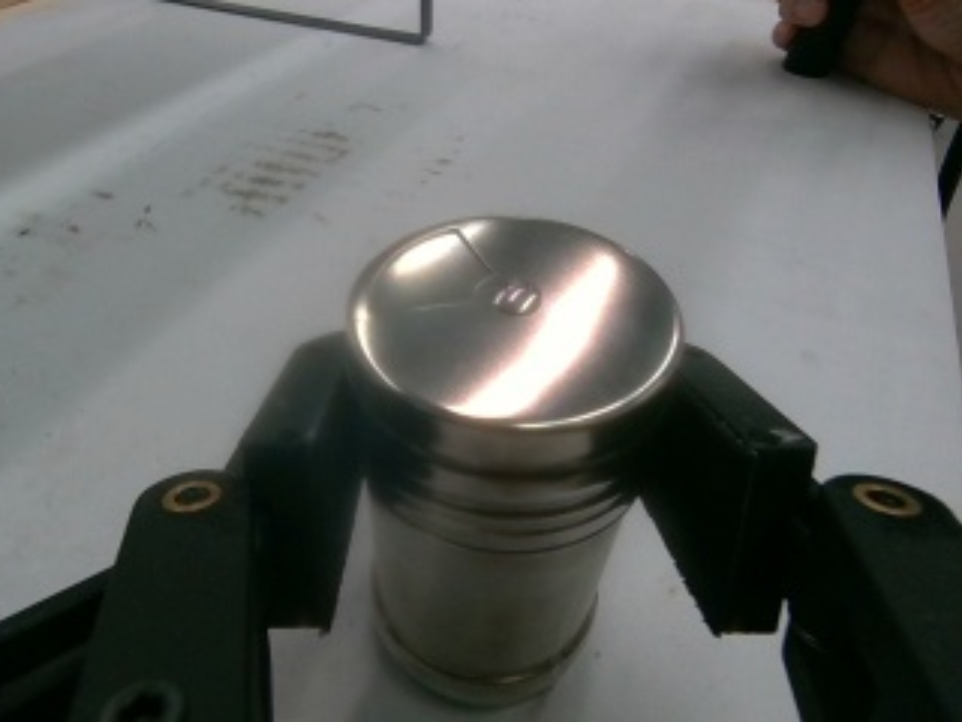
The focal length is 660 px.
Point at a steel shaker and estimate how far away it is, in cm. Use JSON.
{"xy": [515, 320], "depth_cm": 7.2}
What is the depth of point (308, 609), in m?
0.075
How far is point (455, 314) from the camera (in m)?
0.073
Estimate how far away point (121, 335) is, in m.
0.192
